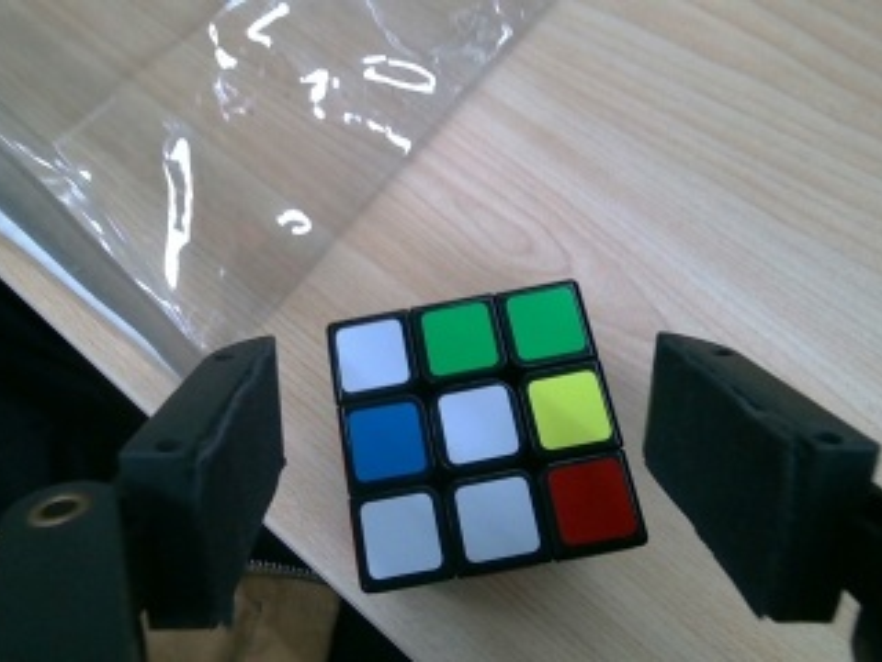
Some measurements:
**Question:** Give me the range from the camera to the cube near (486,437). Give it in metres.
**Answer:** 0.13 metres or so.

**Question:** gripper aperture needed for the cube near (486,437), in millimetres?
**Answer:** That'd be about 61 millimetres.

